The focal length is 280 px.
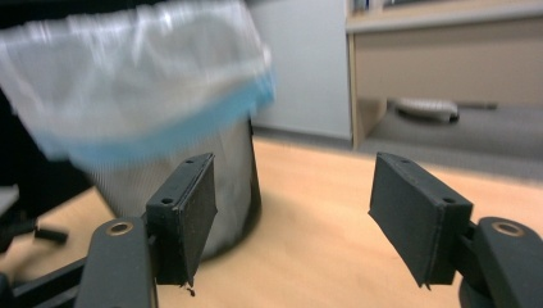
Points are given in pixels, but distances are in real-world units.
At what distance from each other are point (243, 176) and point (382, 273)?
0.19 metres

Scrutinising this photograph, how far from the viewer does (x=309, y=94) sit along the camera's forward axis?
5.636 ft

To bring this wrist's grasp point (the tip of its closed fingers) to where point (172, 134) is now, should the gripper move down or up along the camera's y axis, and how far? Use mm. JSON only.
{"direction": "up", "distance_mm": 22}

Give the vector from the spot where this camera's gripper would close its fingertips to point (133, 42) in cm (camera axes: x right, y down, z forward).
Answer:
(-10.5, -8.4, 8.1)

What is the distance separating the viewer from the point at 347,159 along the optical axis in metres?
0.51

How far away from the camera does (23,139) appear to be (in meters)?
1.12

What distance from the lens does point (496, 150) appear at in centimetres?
142.8

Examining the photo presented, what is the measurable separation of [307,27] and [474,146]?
1.11 metres

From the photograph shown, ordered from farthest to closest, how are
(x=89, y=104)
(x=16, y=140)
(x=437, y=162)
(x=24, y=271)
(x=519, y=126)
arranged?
(x=519, y=126), (x=437, y=162), (x=16, y=140), (x=24, y=271), (x=89, y=104)

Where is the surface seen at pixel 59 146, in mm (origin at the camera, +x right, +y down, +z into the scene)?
(-186, -6, 244)

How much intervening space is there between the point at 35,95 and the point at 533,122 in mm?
2192

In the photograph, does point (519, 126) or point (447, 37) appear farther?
point (519, 126)

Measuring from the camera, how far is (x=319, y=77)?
63.64 inches

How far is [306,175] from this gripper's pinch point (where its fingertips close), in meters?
0.38

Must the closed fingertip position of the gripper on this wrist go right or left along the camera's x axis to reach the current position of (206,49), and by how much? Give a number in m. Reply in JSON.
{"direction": "left", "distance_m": 0.060}

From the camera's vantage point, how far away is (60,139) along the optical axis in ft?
0.76

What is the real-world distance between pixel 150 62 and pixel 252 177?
8.38 inches

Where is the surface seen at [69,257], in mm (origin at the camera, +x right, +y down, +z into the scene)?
(-295, 152, 406)

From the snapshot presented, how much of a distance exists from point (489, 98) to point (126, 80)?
1470mm

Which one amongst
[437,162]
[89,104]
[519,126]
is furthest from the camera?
[519,126]

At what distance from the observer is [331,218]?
38.3 centimetres

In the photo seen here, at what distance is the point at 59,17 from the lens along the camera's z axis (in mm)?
1126

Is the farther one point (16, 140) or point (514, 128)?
point (514, 128)

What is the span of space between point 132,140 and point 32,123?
105mm

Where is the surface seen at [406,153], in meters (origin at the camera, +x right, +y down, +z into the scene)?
(0.760, -0.003, 1.552)

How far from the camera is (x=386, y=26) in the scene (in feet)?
4.22

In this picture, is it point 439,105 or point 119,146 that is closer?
point 119,146
